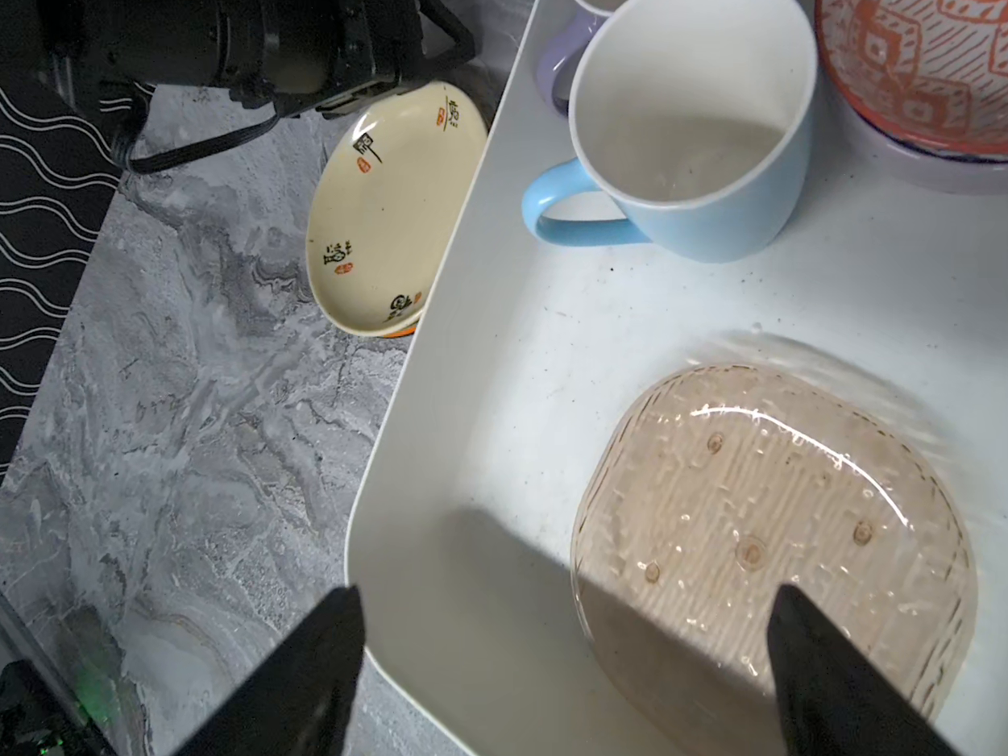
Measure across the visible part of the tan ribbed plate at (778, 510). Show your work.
Real size ≈ 15.6 cm
Edge pixels: (675, 740), (871, 413)
Apparent size = √((871 − 675)² + (740 − 413)²) = 381 px
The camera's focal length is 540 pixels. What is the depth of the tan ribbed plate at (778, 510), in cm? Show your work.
Distance from the camera = focal length × real size ÷ apparent size = 540 × 15.6 ÷ 381 = 22.1 cm
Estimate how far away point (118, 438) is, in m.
0.46
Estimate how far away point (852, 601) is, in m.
0.22
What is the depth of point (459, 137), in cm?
34.2
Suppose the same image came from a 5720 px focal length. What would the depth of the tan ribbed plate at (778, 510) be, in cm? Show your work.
Distance from the camera = focal length × real size ÷ apparent size = 5720 × 15.6 ÷ 381 = 234.2 cm
